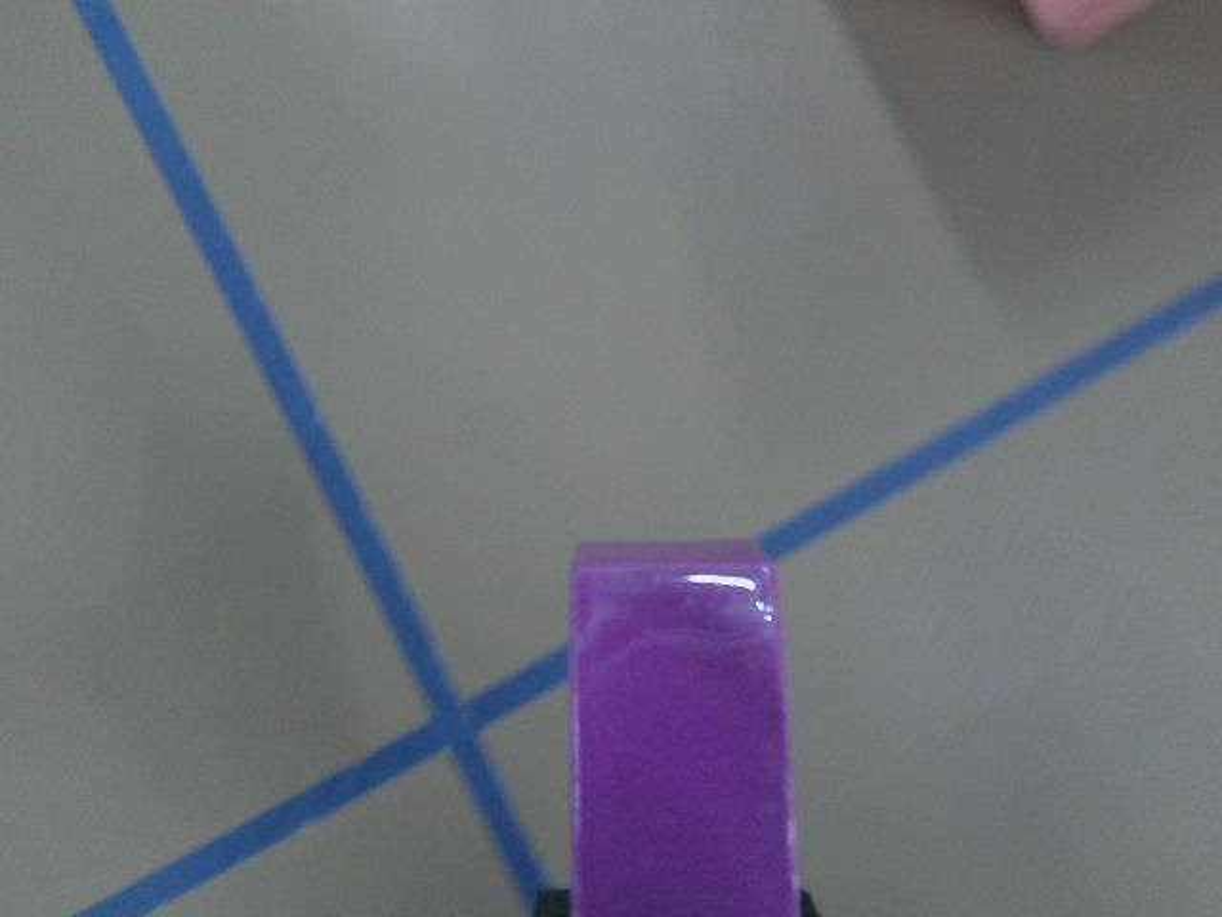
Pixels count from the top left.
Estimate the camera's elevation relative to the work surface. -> The camera is at 27.0 centimetres.
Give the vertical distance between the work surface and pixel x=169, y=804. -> Its height is 0.0 centimetres.
